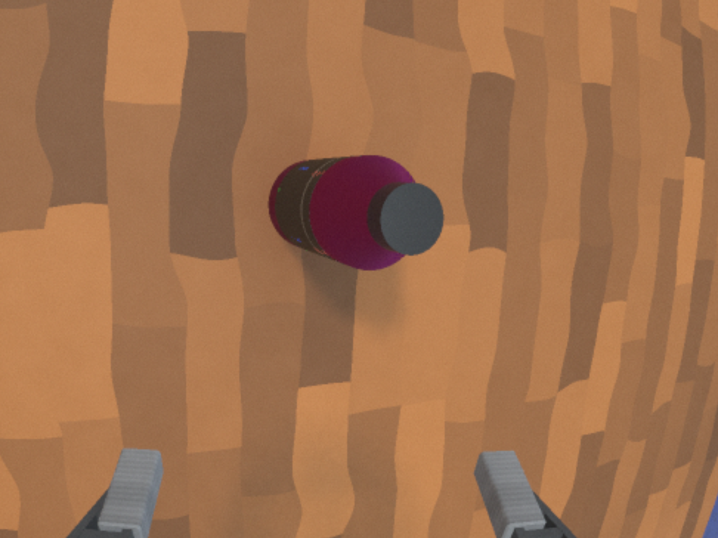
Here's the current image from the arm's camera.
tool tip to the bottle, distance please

13.8 cm

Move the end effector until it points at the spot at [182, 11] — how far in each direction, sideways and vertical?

6.9 cm left / 10.9 cm up

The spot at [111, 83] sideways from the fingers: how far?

10.7 cm left

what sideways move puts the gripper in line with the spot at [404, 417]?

7.7 cm right

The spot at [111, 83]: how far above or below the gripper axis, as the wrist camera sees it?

6.9 cm up

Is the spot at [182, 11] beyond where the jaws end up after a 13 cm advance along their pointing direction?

yep

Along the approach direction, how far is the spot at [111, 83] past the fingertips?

22.1 cm

